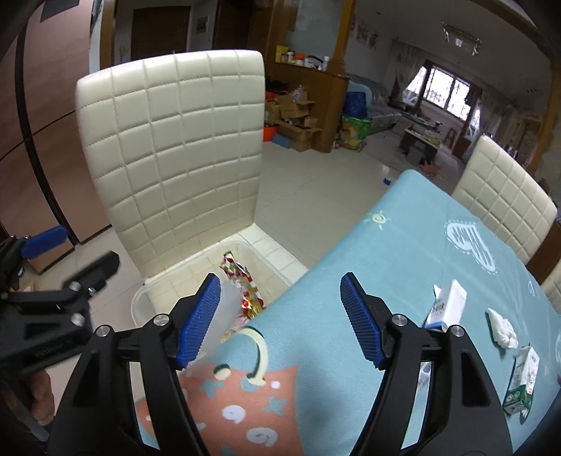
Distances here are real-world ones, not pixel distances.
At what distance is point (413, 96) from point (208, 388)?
613.8cm

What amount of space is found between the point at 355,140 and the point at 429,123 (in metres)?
3.103

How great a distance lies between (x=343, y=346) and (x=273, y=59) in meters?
2.626

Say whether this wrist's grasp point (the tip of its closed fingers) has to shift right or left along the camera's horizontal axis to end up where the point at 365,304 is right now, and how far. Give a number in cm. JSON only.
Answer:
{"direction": "right", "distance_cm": 3.6}

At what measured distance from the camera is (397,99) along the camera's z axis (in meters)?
4.259

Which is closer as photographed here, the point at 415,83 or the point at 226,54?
the point at 226,54

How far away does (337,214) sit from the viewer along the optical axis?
4.960ft

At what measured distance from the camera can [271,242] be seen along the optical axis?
2.143ft

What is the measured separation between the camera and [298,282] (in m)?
0.223

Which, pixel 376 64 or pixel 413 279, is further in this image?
pixel 376 64

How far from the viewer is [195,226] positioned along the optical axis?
0.518 metres

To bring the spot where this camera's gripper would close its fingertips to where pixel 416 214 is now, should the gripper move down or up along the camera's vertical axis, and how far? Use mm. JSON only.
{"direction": "up", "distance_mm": 56}

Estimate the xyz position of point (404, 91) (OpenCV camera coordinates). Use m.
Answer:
(3.137, -3.386, 4.029)

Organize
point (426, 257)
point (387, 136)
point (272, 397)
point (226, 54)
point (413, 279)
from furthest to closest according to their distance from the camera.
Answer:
point (387, 136) > point (226, 54) > point (426, 257) > point (413, 279) > point (272, 397)

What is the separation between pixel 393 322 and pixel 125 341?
0.107 m

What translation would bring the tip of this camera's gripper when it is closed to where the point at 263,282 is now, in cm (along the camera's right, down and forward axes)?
(-3.4, 7.7, 29.1)

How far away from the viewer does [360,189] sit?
179.3 cm

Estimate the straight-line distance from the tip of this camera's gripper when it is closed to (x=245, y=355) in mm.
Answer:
81

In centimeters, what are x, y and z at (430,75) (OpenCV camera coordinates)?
(366.3, -363.8, 333.4)

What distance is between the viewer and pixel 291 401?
129mm

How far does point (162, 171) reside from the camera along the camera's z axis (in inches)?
14.49

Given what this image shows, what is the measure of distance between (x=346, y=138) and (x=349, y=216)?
1250 millimetres

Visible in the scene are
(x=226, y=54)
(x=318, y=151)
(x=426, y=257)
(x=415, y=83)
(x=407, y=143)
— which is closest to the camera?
(x=426, y=257)

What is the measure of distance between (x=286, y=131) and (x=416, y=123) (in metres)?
3.291

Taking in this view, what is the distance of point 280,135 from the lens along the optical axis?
84.54 inches

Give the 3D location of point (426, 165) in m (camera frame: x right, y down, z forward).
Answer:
(2.067, -0.848, 2.454)
